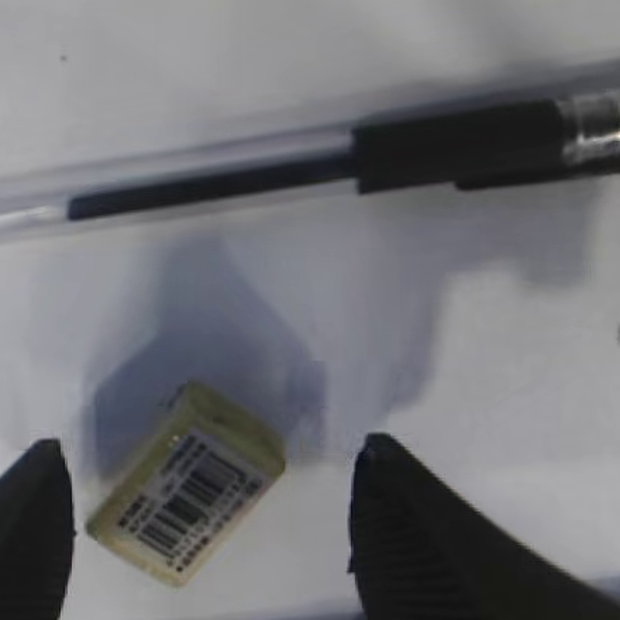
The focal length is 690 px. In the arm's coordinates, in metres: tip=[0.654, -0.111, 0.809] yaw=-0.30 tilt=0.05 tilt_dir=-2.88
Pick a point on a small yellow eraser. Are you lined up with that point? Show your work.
Small yellow eraser: at (186, 503)
Where the gripper would land: (206, 455)
Offset right in the image ≈ -0.004 m
Offset up in the image ≈ -0.008 m
Image right, in the arm's axes = (cos(yaw), sin(yaw)) = (cos(-0.30), sin(-0.30)) = (0.955, -0.296)
Image up, in the arm's axes = (-sin(yaw), cos(yaw)) = (0.296, 0.955)
Move = offset right * image right + offset up * image up = -0.004 * (0.955, -0.296) + (-0.008) * (0.296, 0.955) = (-0.006, -0.006) m
Goal = tip + move = (0.654, -0.111) + (-0.006, -0.006) = (0.648, -0.117) m
Length of the move = sqrt((-0.006)^2 + (-0.006)^2) = 0.008 m
Lined up (within 0.02 m)? 0.008 < 0.02, so yes
